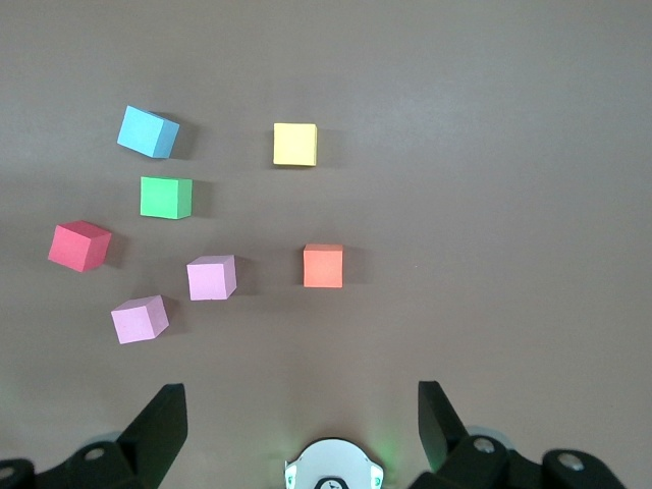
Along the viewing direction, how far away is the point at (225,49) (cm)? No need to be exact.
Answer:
62 cm
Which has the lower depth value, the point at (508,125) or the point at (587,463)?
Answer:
the point at (587,463)
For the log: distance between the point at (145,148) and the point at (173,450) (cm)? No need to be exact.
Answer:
56 cm
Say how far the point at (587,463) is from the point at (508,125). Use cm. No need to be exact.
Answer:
63 cm
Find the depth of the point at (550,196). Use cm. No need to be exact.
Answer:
65 cm
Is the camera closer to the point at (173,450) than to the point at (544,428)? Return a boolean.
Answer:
true
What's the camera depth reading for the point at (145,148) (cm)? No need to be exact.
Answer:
60 cm
